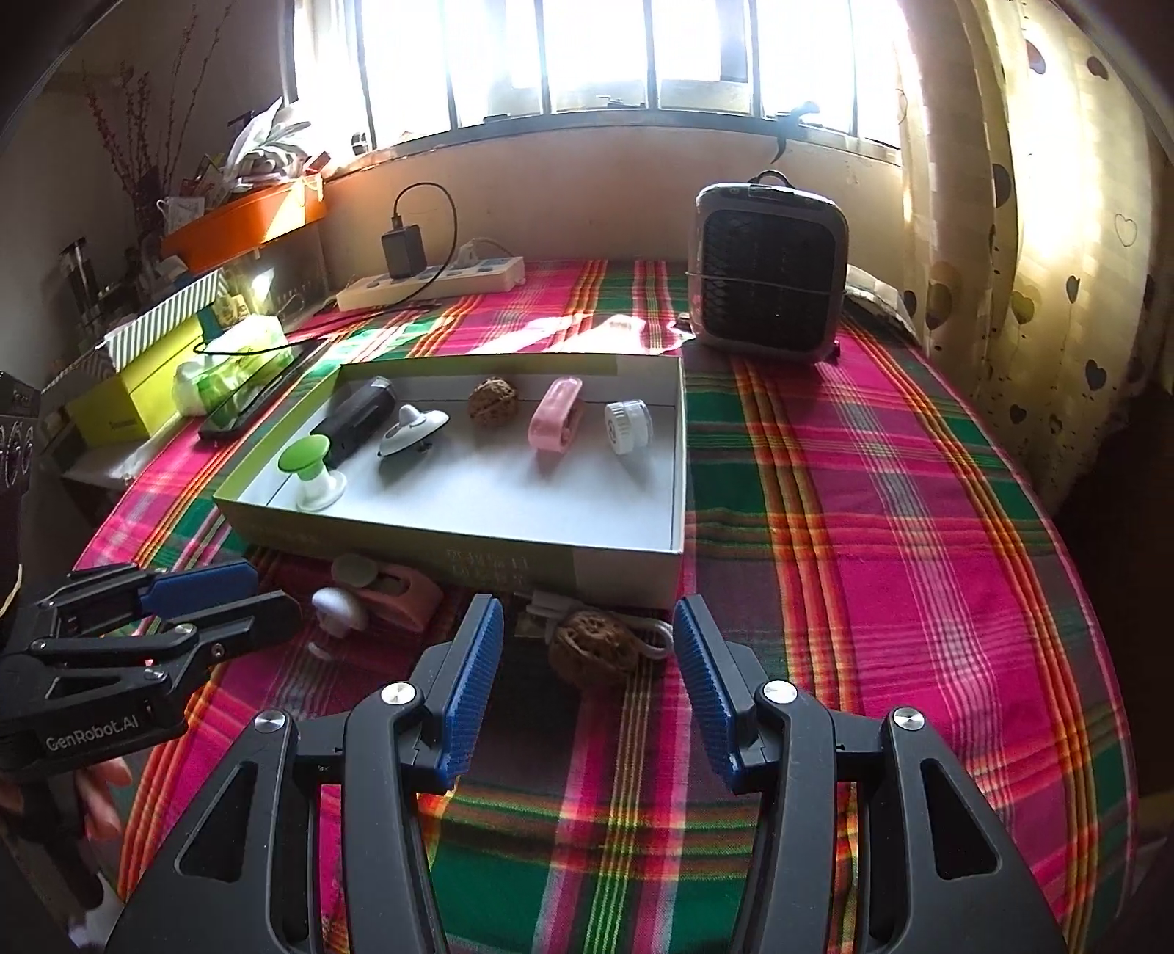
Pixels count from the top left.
Width-wise, the walnut located at (495,398) comes in at 0.029 meters.
